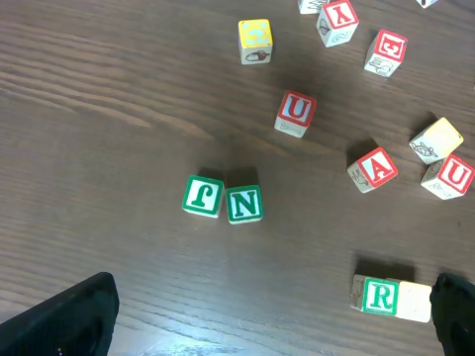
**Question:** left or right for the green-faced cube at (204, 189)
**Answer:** Left for the green-faced cube at (204, 189).

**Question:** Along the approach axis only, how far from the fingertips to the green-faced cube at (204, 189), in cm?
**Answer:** About 17.0 cm along the axis.

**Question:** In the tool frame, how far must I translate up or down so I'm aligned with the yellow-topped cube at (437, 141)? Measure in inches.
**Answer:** You'd move 1.2 in down.

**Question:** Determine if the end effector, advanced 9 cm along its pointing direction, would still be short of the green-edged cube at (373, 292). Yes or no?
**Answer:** Yes.

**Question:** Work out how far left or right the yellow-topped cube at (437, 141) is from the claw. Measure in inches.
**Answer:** 6.2 in to the right or so.

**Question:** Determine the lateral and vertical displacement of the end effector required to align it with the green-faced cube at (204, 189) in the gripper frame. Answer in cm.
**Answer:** The gripper should go 5.6 cm to the left and 5.7 cm down.

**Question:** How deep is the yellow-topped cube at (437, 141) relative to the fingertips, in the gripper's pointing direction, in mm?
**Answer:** Around 216 mm to go.

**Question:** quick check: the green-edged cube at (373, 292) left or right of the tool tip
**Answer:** The green-edged cube at (373, 292)? right.

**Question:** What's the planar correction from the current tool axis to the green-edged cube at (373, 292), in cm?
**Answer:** The sideways and vertical offset from the gripper's axis to the green-edged cube at (373, 292) is 8.7 cm to the right and 13.3 cm down.

